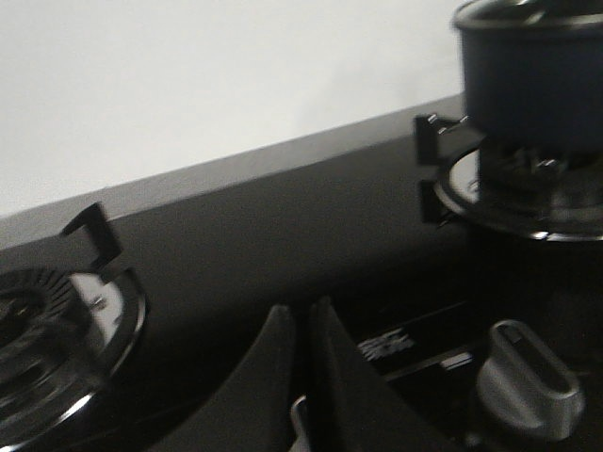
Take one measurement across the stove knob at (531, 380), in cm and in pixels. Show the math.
Real size ≈ 4.2 cm
Opposite edges: (491, 419), (556, 357)
Size in pixels = sqrt((556 - 491)^2 + (419 - 357)^2) = 90 px
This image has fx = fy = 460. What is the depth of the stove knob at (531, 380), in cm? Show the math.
Depth = focal length * real size / size in pixels = 460 * 4.2 / 90 = 21.5 cm
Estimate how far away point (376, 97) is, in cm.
60.2
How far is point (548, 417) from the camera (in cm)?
20.0
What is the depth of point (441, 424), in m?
0.222
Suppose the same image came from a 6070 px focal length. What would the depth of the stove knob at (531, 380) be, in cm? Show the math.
Depth = focal length * real size / size in pixels = 6070 * 4.2 / 90 = 283.3 cm
